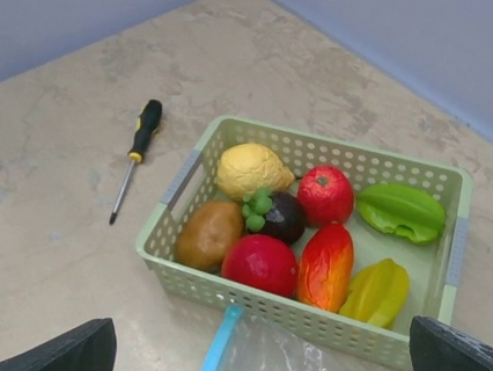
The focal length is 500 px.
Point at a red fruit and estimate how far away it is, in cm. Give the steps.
Position in the image: (325, 195)
Edge pixels: (302, 207), (349, 185)
Span in the image = √((349 - 302)² + (207 - 185)²) = 52 px
Real span ≈ 5.7 cm
Depth = focal length · real span / span in the image = 500 · 5.7 / 52 = 54.8 cm
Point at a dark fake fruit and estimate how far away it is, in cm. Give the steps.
Position in the image: (271, 209)
Edge pixels: (243, 204), (304, 223)
Span in the image = √((304 - 243)² + (223 - 204)²) = 64 px
Real span ≈ 6.9 cm
Depth = focal length · real span / span in the image = 500 · 6.9 / 64 = 53.9 cm
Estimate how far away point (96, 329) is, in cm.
12.7
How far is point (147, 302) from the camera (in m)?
0.536
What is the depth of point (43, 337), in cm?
51.4
